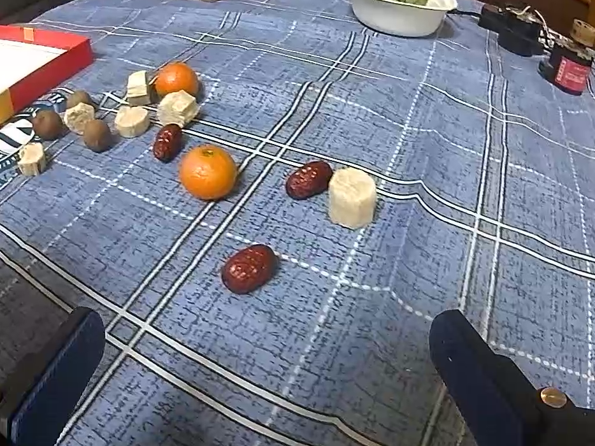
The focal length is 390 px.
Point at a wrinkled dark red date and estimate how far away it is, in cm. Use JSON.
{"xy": [251, 267], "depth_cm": 18.2}
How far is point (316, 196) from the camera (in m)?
0.236
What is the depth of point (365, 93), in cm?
32.0
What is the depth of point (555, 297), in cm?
17.7
